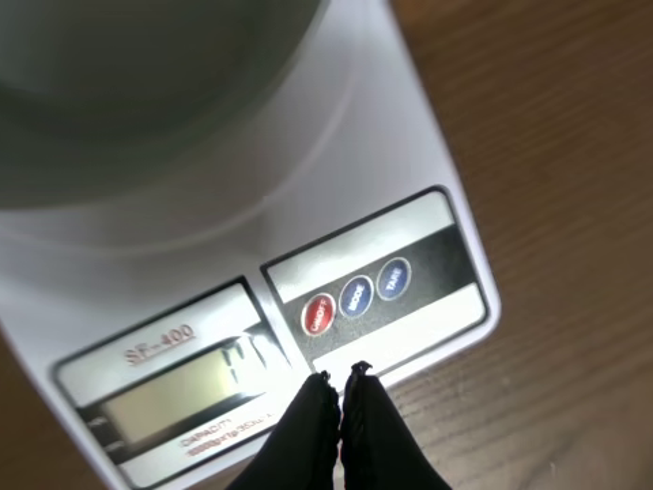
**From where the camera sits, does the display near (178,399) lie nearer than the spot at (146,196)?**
no

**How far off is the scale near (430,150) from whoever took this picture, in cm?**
14.7 centimetres

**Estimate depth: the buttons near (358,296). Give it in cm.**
15.2 centimetres

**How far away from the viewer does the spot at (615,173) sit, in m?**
0.178 metres

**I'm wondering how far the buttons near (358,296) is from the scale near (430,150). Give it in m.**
0.055 metres

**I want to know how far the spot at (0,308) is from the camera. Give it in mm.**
138 millimetres

